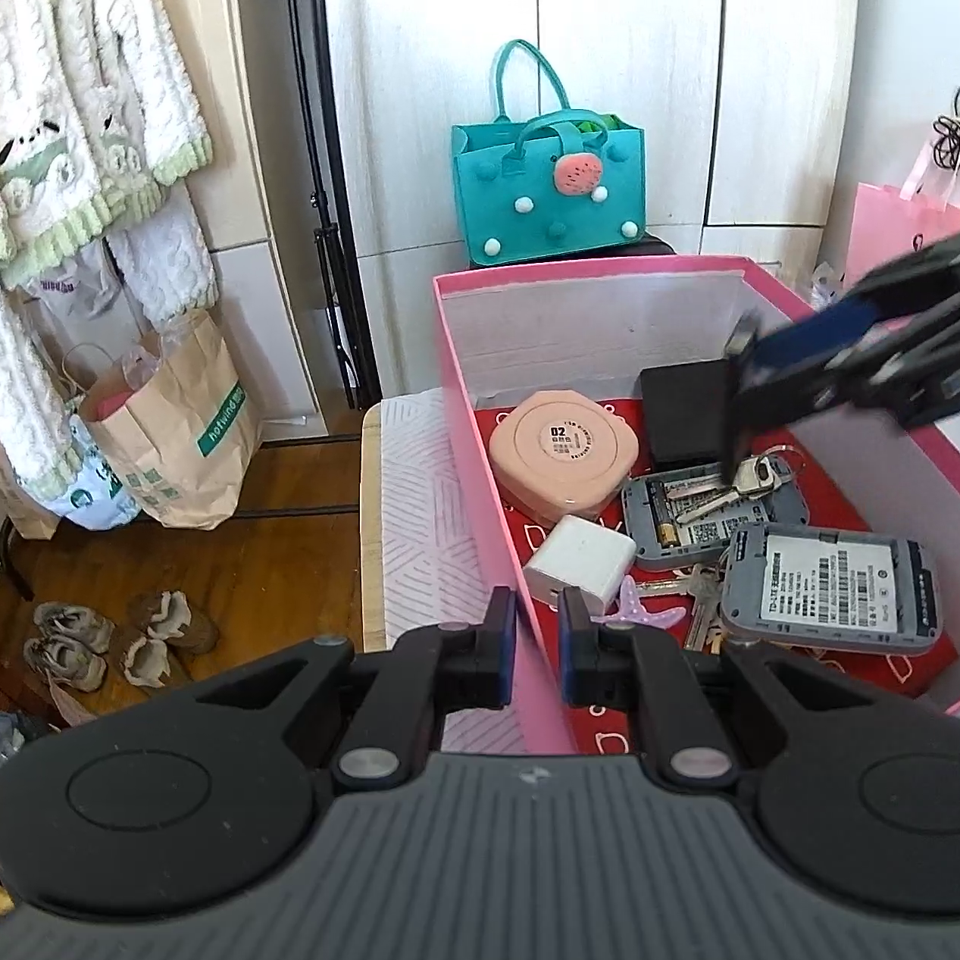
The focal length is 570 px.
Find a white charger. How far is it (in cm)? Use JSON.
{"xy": [580, 565], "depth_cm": 26.3}
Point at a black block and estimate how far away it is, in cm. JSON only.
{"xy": [683, 414], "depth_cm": 34.2}
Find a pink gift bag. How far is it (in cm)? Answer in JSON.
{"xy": [902, 220], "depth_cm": 81.8}
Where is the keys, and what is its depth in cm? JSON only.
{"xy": [753, 477], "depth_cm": 28.8}
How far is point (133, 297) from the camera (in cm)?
92.4
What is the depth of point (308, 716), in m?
0.07
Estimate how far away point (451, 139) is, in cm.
80.7
